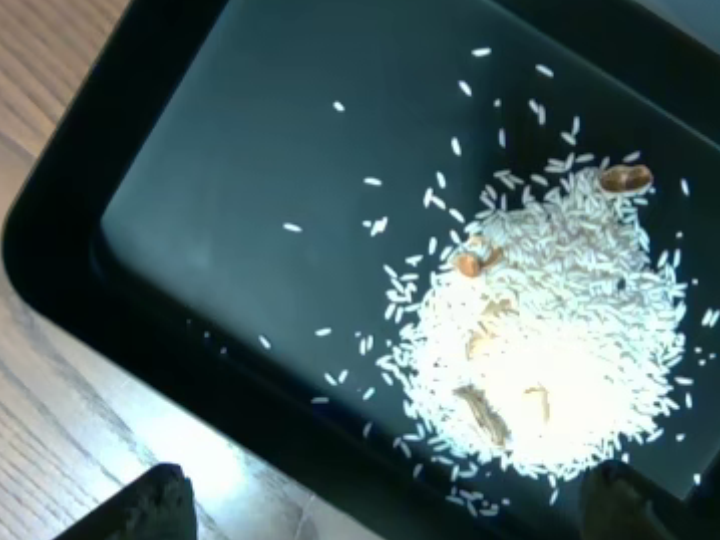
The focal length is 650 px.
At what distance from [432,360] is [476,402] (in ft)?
0.075

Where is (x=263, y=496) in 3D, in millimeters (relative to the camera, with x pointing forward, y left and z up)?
(262, 38, -90)

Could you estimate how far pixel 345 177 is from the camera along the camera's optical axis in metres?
0.246

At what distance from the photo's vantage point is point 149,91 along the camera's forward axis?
0.782 ft

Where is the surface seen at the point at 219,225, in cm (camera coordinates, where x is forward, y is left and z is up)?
(25.3, 5.4, 1.7)

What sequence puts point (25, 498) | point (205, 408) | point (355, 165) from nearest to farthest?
point (205, 408) < point (355, 165) < point (25, 498)

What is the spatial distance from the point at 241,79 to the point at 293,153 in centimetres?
3.4

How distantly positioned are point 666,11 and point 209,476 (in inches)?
9.77

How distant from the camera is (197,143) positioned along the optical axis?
0.823 ft

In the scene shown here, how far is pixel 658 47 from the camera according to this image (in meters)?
0.207

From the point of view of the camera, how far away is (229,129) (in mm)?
249

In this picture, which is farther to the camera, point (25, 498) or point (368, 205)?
point (25, 498)

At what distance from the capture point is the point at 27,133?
0.259m

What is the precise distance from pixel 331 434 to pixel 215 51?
0.500ft

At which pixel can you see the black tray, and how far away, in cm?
[255, 165], 24.9 cm

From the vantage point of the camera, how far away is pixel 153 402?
263 millimetres

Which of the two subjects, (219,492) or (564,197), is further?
(219,492)

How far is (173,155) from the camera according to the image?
252mm
